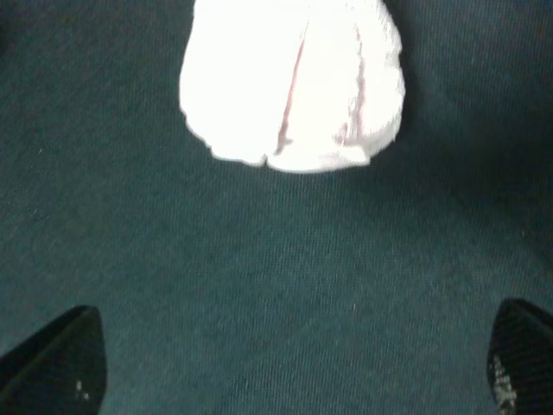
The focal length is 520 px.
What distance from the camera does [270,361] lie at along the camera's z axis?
0.308 meters

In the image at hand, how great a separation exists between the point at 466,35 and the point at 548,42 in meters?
0.046

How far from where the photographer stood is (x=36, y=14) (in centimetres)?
27.6

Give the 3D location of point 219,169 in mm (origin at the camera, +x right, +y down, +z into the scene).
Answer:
(-31, -19, 291)

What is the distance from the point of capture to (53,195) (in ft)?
0.952

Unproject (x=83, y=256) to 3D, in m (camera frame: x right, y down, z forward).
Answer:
(-0.108, 0.029, 0.296)

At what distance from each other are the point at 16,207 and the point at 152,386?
0.127 m

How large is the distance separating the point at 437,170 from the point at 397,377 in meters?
0.123

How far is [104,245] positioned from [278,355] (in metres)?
0.117

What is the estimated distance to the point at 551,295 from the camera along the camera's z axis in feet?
1.005

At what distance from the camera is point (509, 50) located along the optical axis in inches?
11.33

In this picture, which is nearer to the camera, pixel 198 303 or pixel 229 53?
pixel 229 53

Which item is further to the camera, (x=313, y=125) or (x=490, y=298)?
(x=490, y=298)

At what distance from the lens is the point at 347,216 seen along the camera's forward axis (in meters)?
0.297

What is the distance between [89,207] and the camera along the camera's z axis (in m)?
0.292

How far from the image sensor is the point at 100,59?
0.281 m

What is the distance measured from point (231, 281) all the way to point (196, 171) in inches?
2.58

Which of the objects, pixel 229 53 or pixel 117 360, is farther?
pixel 117 360

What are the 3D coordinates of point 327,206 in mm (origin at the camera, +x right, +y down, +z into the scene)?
(29, 1, 296)

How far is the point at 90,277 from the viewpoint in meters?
0.298

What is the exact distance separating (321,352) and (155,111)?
16.6 cm
